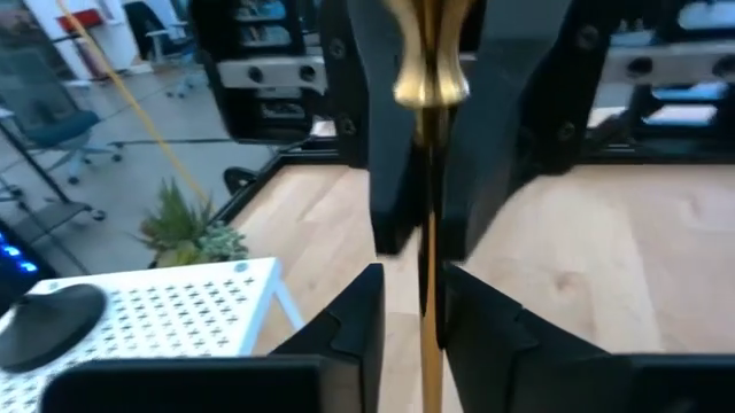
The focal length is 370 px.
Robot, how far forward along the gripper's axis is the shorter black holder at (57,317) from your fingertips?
0.113 meters
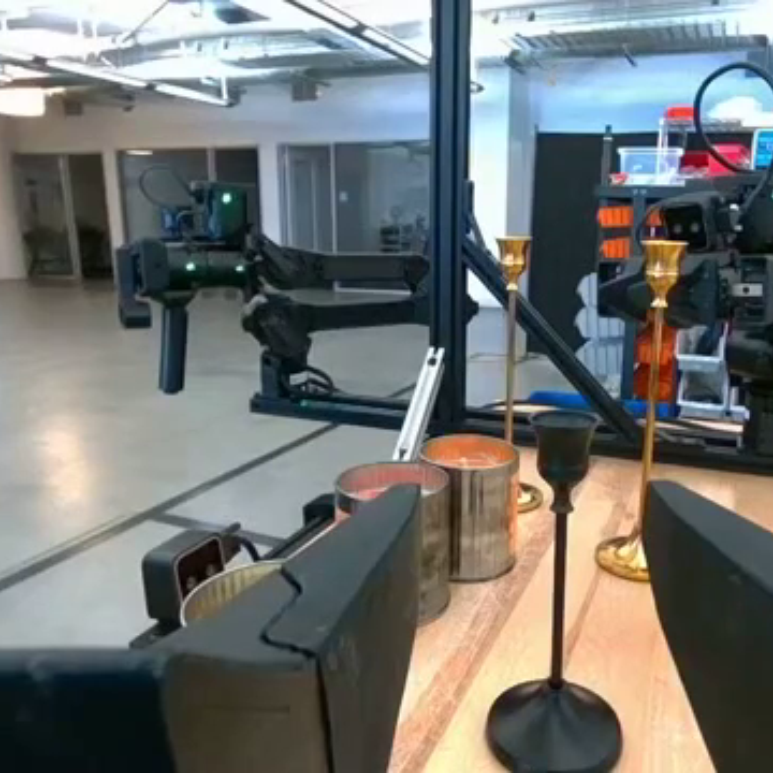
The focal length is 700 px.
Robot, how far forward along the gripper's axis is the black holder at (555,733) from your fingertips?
0.165 meters
